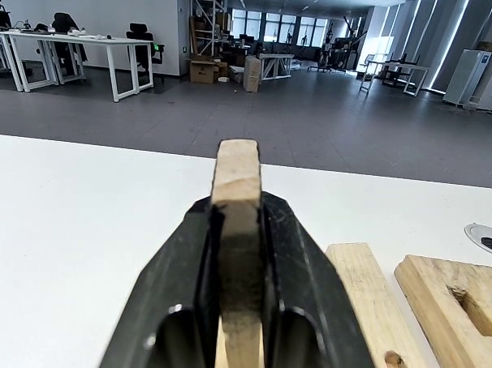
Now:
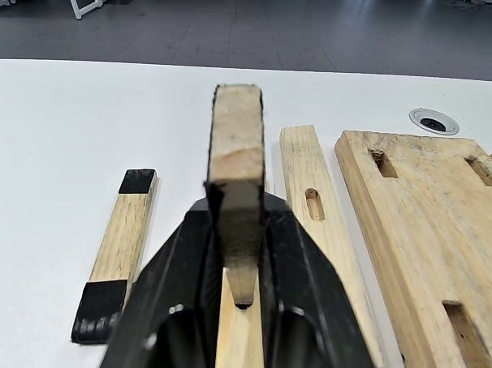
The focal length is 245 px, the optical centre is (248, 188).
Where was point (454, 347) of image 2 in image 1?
out of view
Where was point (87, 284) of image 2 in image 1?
out of view
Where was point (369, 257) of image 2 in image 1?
out of view
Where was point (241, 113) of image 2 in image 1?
moved
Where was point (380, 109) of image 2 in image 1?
[429, 221]
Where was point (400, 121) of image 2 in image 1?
[458, 240]
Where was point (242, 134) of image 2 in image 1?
moved
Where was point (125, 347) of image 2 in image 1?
on the gripper
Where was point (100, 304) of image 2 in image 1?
out of view
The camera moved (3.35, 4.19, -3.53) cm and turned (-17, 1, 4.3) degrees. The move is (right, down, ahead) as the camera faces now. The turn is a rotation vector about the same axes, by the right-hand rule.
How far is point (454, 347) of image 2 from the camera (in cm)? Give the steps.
Same point in image 1: out of view, so can't triangulate
Depth by eye ≈ 12.4 cm
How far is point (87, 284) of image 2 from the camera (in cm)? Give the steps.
Same point in image 1: out of view, so can't triangulate
Depth by eye ≈ 14.9 cm
